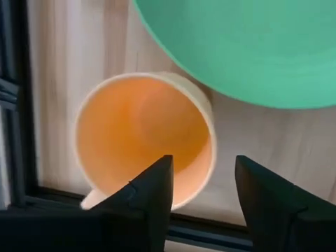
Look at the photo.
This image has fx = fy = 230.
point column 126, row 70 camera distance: 21 centimetres
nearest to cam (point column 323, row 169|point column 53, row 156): point column 323, row 169
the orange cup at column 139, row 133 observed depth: 22 centimetres
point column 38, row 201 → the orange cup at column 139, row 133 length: 14 centimetres
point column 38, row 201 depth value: 25 centimetres
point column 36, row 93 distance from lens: 24 centimetres
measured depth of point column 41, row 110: 24 centimetres
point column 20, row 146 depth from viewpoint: 24 centimetres
